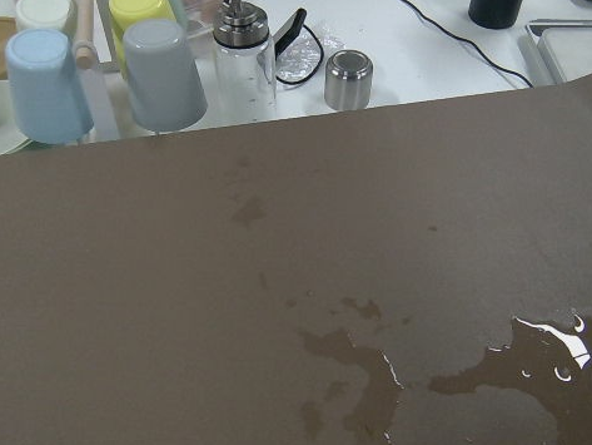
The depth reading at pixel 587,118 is 21.7 inches.
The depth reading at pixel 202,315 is 16.2 inches.
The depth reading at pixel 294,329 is 15.9 inches.
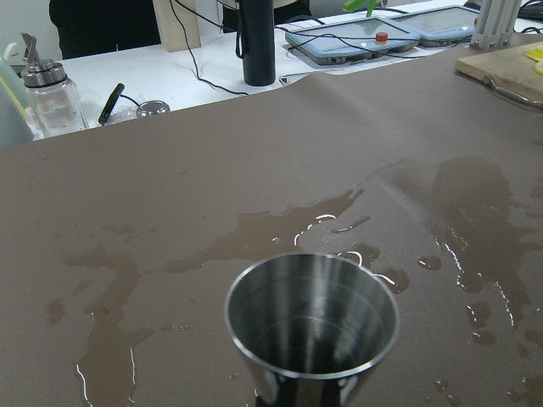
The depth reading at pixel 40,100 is 20.1 inches.
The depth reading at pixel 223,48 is 42.6 inches.
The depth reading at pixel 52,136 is 21.1 inches.
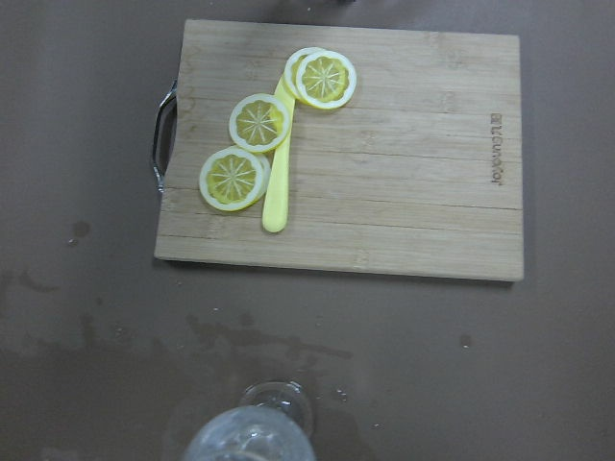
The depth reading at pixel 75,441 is 15.1 inches.
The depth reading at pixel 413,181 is 16.0 inches.
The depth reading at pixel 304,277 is 16.1 inches.
